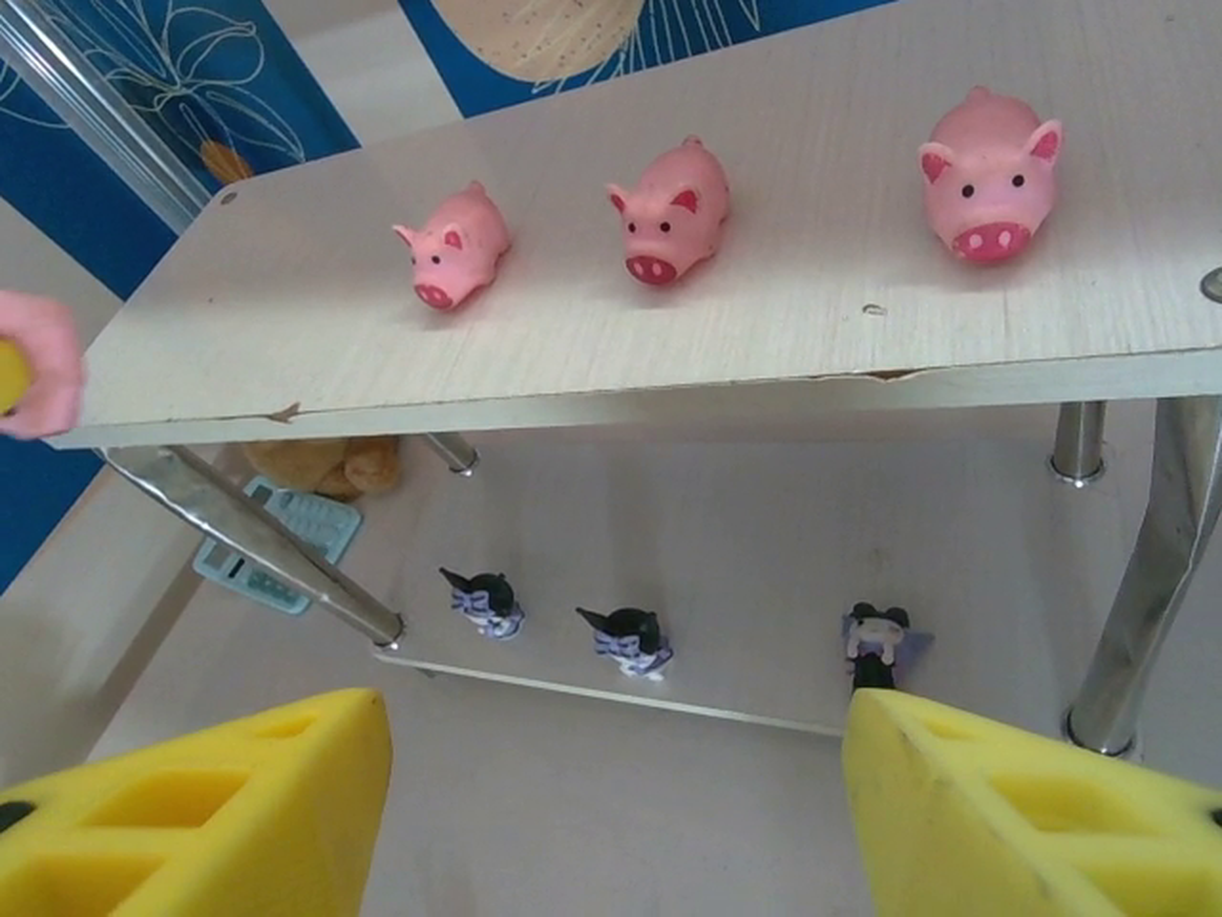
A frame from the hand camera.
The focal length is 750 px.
- Is the pink pig located at [990, 153]'s width under 70 mm?
a. Yes
b. No
- a
